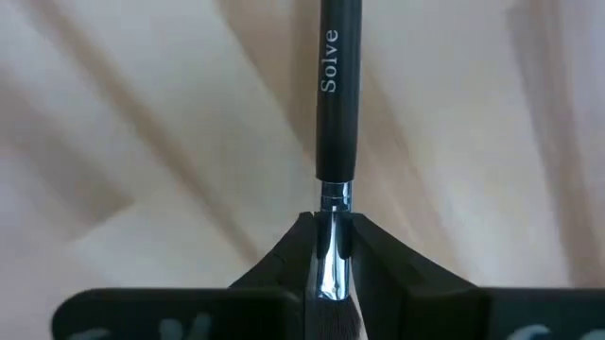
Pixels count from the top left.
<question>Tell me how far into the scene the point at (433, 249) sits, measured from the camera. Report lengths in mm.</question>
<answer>It's about 142 mm away.</answer>
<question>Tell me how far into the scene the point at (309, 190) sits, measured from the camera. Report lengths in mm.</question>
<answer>It's about 118 mm away.</answer>
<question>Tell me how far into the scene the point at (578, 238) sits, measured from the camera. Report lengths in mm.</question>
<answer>It's about 162 mm away.</answer>
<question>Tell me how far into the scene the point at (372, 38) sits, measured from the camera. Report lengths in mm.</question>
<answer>It's about 104 mm away.</answer>
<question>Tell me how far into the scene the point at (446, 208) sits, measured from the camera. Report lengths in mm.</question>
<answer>It's about 136 mm away.</answer>
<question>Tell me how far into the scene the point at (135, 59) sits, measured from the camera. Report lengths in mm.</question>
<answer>It's about 91 mm away.</answer>
